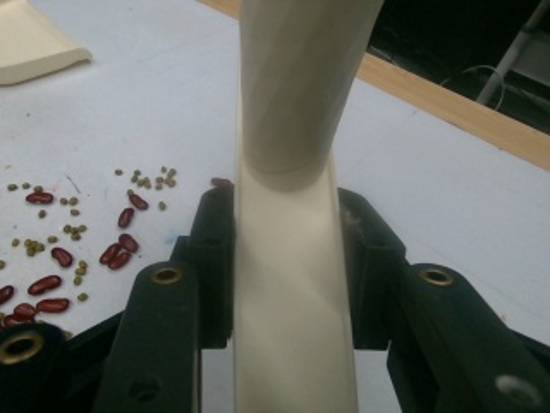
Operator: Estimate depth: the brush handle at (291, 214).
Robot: 9.6 centimetres
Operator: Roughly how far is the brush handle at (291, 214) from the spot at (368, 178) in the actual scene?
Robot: 21.5 centimetres
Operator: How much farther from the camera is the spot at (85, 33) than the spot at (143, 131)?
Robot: 9.5 centimetres
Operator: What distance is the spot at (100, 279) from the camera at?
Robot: 21.1 centimetres
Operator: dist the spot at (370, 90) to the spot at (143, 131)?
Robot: 22.8 centimetres
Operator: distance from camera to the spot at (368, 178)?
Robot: 29.9 centimetres
